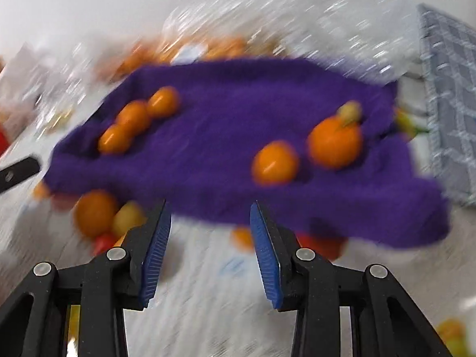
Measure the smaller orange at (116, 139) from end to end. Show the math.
True span ≈ 3.5 cm
Endpoints: (104, 154), (125, 129)
Span in pixels = sqrt((125 - 104)^2 + (154 - 129)^2) = 33 px
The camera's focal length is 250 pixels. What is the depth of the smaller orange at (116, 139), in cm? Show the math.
Distance = focal length * true span / span in pixels = 250 * 3.5 / 33 = 26.5 cm
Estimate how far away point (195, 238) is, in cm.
17.8
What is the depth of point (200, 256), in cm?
16.6
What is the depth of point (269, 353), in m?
0.103
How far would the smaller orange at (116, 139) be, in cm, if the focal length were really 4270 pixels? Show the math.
Distance = focal length * true span / span in pixels = 4270 * 3.5 / 33 = 452.9 cm
